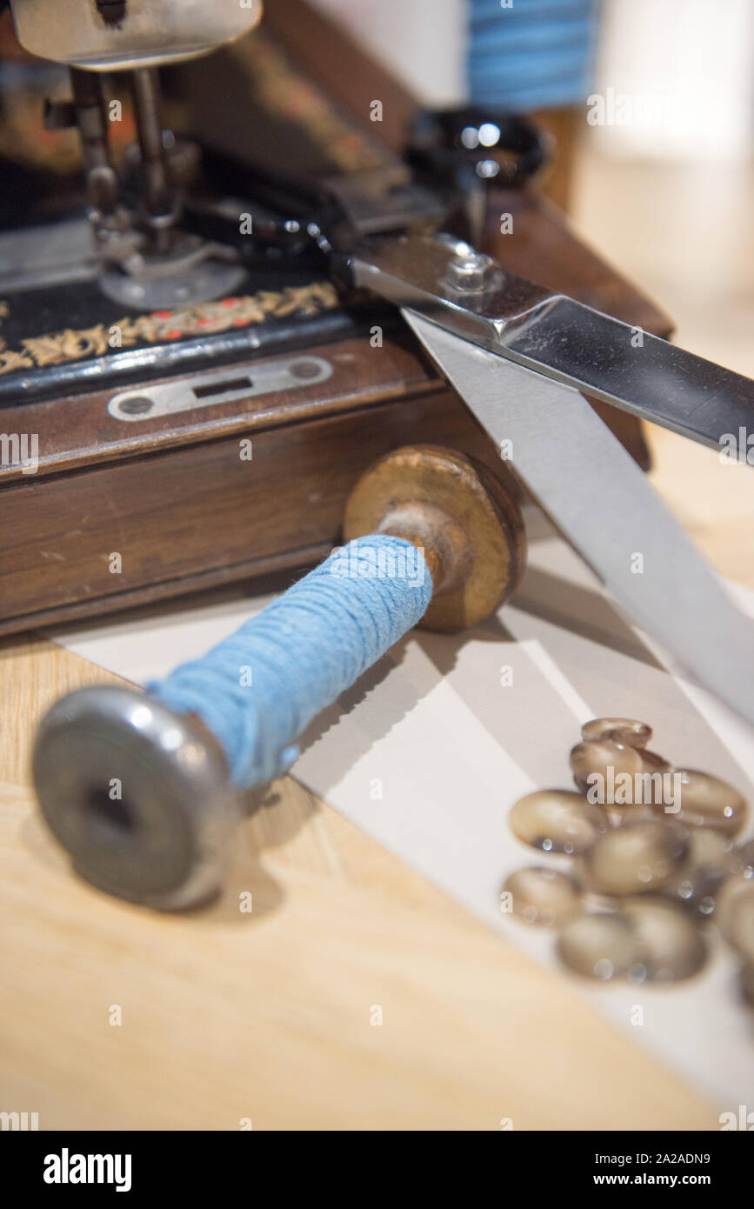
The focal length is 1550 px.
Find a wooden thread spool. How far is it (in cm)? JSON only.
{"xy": [217, 741], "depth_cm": 25.4}
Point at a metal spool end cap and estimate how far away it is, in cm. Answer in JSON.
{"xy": [136, 797], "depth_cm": 25.1}
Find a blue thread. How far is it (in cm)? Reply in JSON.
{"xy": [301, 654], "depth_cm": 26.9}
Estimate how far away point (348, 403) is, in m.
0.31
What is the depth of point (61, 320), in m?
0.33
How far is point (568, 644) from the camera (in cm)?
32.6
